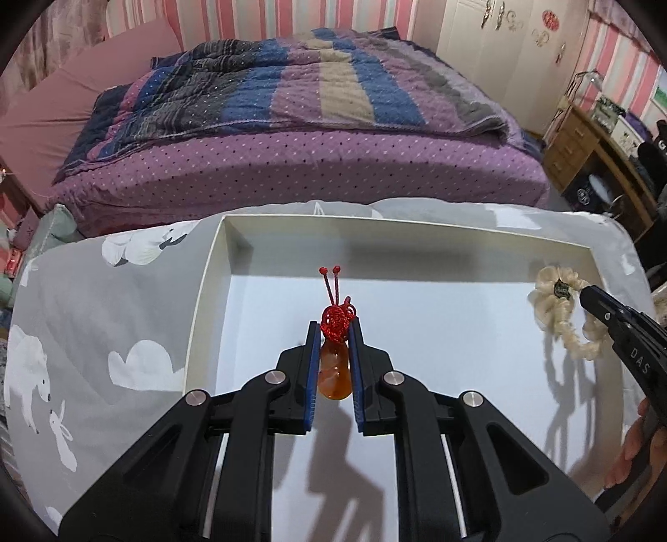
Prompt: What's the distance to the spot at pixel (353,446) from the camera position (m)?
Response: 0.117 meters.

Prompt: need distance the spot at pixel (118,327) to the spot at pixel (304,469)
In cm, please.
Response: 15.8 centimeters.

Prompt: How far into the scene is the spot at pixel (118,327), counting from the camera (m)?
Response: 0.135 meters.

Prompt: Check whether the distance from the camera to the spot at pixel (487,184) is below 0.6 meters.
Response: Nope.

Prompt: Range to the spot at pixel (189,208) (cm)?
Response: 76.3 centimeters.

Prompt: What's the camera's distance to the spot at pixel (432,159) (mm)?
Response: 701 millimeters.

